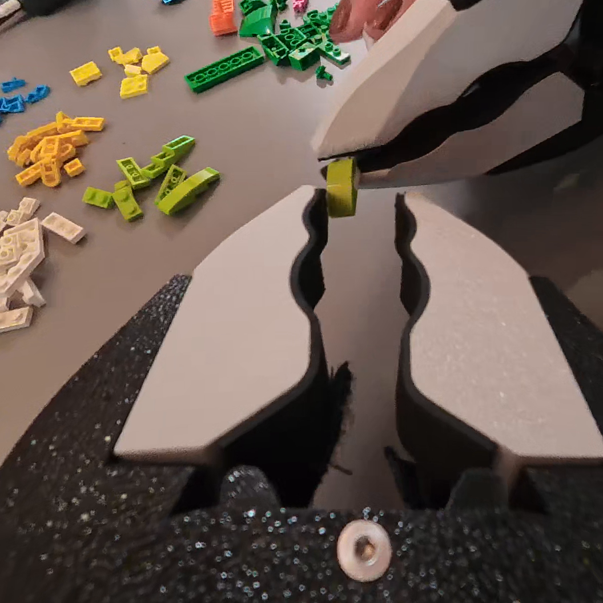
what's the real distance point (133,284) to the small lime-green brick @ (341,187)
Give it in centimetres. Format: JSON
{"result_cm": 12.1}
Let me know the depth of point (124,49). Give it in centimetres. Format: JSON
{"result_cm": 31.1}
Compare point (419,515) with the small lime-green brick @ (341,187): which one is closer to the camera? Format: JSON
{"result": "point (419,515)"}
